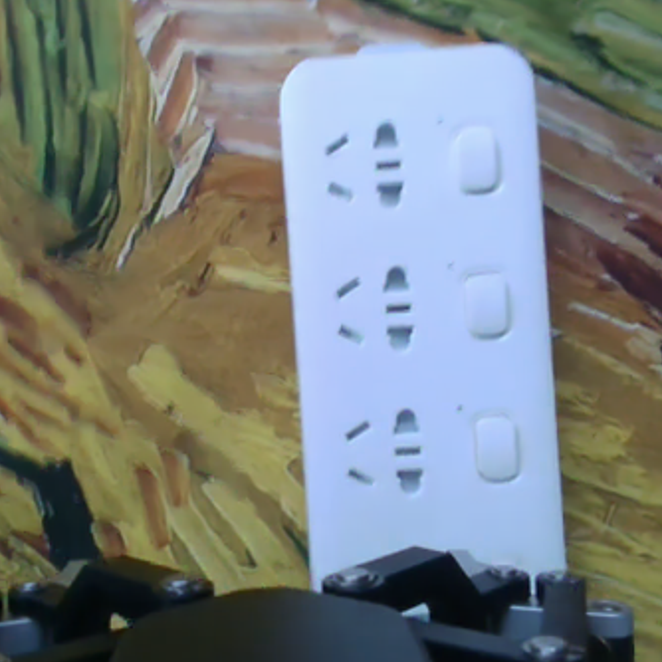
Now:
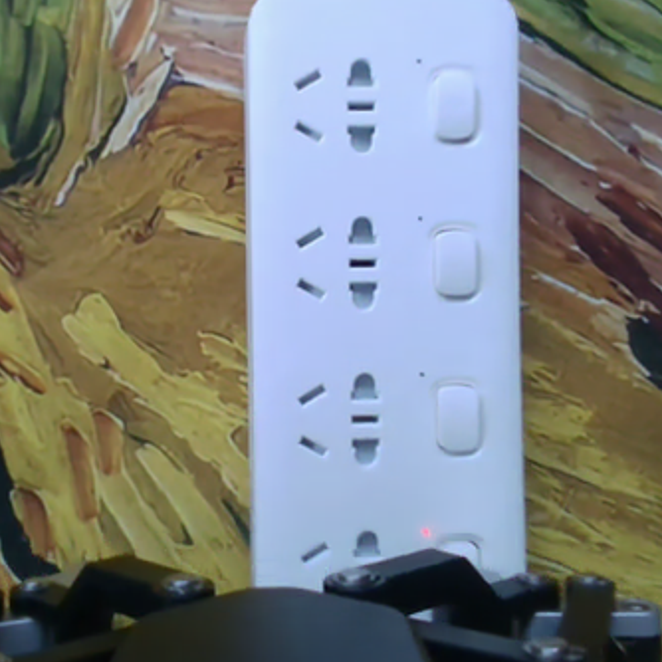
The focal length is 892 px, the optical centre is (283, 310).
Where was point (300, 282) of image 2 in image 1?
[341, 329]
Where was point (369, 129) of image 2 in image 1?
[397, 186]
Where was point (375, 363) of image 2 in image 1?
[415, 399]
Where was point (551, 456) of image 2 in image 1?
[592, 475]
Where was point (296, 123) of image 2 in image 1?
[329, 185]
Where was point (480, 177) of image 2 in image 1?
[505, 223]
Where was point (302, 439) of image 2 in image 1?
[350, 471]
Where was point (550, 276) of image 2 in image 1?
[583, 305]
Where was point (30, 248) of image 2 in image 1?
[96, 307]
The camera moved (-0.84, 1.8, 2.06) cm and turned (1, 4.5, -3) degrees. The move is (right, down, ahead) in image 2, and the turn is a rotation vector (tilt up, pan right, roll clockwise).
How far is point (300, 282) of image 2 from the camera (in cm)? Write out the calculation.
Match in image 1: (341, 329)
Lens distortion: small
Without the rotation = (341, 329) rotated by (-1, -4.5, 3) degrees = (269, 346)
Parallax in y = 346 - 282 = 64 px
Pixels from centre = 346 - 310 = 36 px
Depth = (focal length · move down - pixels from centre · move ahead) / parallax = (892 · 1.8 - 36 · 2.06) / 64 = (1605.6 - 74.16) / 64 = 1531.44 / 64 = 23.9 cm
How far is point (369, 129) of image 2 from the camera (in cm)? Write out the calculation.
Match in image 1: (397, 186)
Lens distortion: small
Without the rotation = (397, 186) rotated by (-1, -4.5, 3) degrees = (332, 207)
Parallax in y = 207 - 129 = 78 px
Pixels from centre = 207 - 310 = -103 px
Depth = (focal length · move down - pixels from centre · move ahead) / parallax = (892 · 1.8 - (-103) · 2.06) / 78 = (1605.6 - (-212.18)) / 78 = 1817.78 / 78 = 23.3 cm
